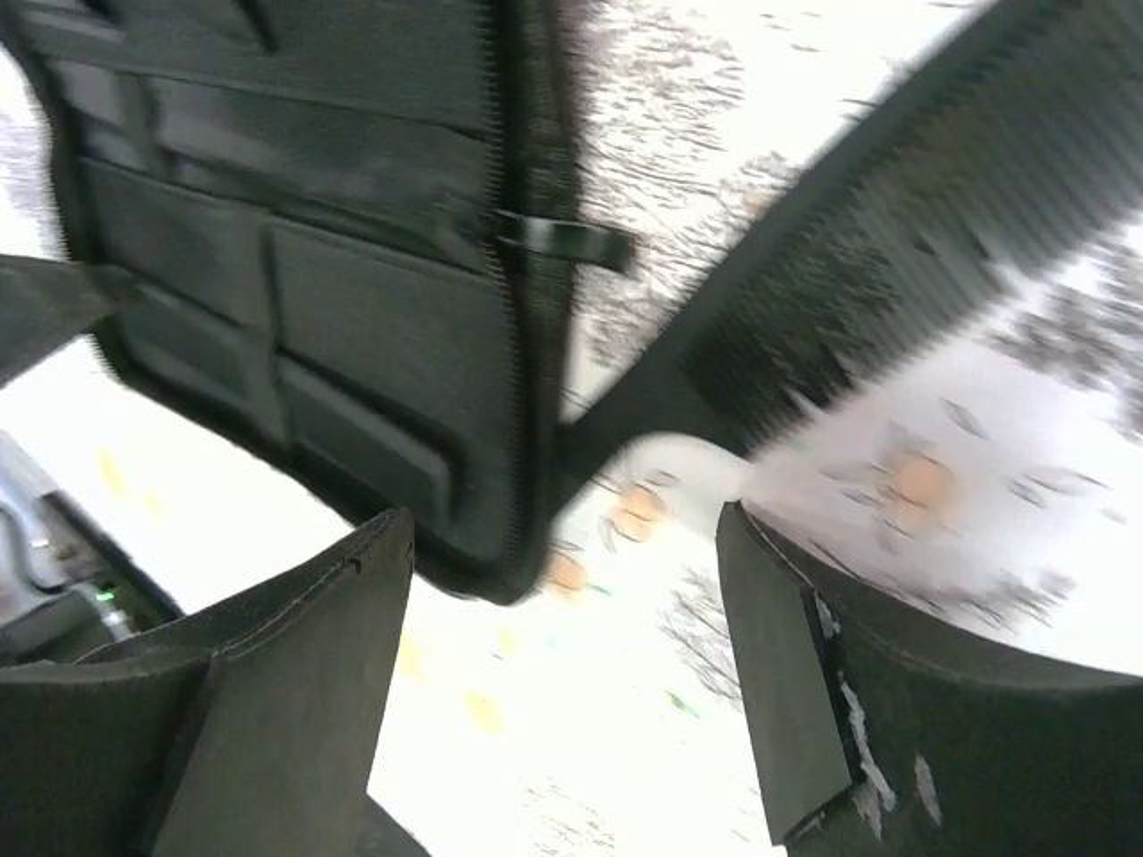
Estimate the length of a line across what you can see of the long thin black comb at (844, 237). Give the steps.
Actual span: about 3.5 cm
Endpoints: (804, 176), (918, 351)
Apparent span = sqrt((918 - 804)^2 + (351 - 176)^2) = 209 px
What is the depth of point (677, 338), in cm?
14.2
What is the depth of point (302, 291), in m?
0.193
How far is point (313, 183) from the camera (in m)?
0.175
